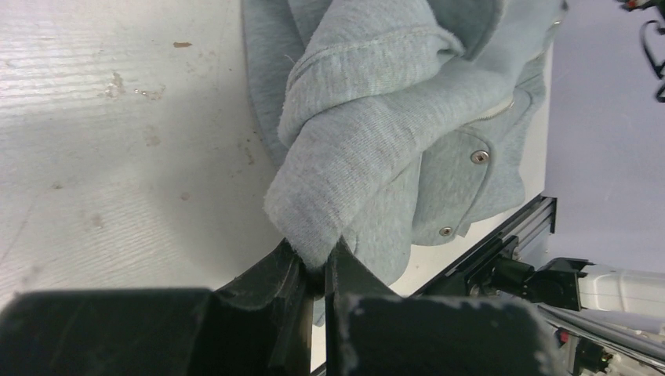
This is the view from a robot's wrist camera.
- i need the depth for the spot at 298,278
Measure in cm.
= 9.3
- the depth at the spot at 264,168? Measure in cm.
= 29.9
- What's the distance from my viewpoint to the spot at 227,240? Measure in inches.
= 11.3
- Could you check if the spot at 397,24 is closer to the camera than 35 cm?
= Yes.
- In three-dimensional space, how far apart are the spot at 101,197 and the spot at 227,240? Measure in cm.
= 9.8
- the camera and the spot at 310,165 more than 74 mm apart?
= Yes.
